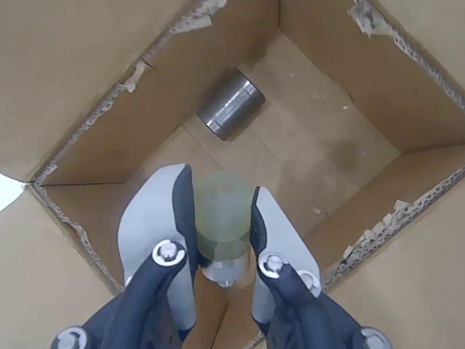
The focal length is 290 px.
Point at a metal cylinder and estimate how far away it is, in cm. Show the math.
Pixel: (231, 114)
Edges: (208, 128), (252, 84)
Size in the image = √((252 − 208)² + (128 − 84)²) = 62 px
Real size ≈ 6.9 cm
Distance from the camera = focal length × real size ÷ size in the image = 290 × 6.9 ÷ 62 = 32.3 cm
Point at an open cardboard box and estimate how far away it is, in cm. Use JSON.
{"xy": [385, 97], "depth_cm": 27.2}
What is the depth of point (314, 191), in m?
0.360
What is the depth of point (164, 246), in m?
0.091
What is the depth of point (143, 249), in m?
0.096
